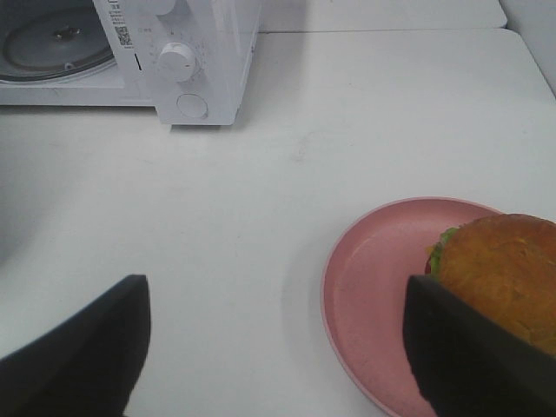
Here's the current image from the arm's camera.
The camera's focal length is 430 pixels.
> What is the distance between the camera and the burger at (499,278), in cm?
~27.5 cm
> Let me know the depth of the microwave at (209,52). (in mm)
~456 mm
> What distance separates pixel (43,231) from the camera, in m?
~0.458 m
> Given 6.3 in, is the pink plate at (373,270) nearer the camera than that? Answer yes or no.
no
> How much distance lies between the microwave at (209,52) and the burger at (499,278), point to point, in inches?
~13.5 in
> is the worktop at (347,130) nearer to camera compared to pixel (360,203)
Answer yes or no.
no
